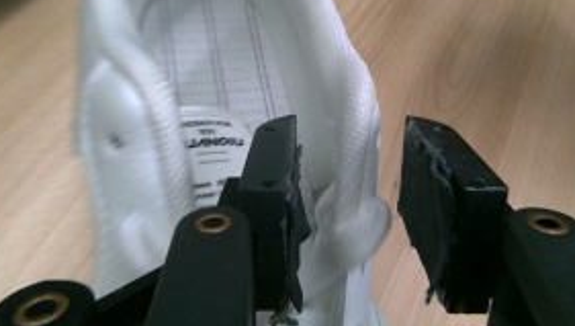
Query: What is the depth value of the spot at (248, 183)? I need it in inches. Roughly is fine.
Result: 3 inches.
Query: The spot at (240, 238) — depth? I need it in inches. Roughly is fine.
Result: 3 inches.
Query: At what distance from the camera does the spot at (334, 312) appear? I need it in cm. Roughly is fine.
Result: 12 centimeters.
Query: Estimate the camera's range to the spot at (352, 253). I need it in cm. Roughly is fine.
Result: 12 centimeters.
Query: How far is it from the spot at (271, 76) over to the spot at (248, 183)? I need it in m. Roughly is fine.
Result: 0.11 meters.
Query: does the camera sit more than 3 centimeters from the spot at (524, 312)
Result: Yep.
